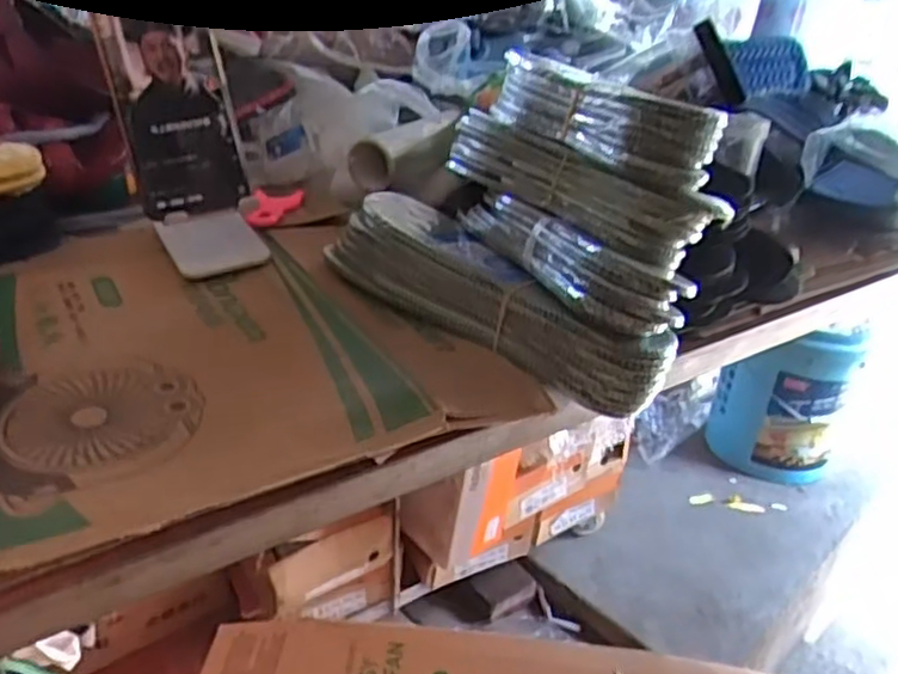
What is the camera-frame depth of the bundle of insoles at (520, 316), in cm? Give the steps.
Opposite edges: (346, 223), (661, 387)
Real size parallel to the image plane ~ 23.7 cm
Size in pixels = sqrt((661 - 346)**2 + (387 - 223)**2) = 355 px
Focal length ~ 800 px
Distance = focal length * real size / size in pixels = 800 * 23.7 / 355 = 53.4 cm
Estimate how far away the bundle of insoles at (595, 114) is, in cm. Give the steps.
Opposite edges: (500, 92), (713, 157)
Real size parallel to the image plane ~ 14.9 cm
Size in pixels = sqrt((713 - 500)**2 + (157 - 92)**2) = 223 px
Distance = focal length * real size / size in pixels = 800 * 14.9 / 223 = 53.5 cm
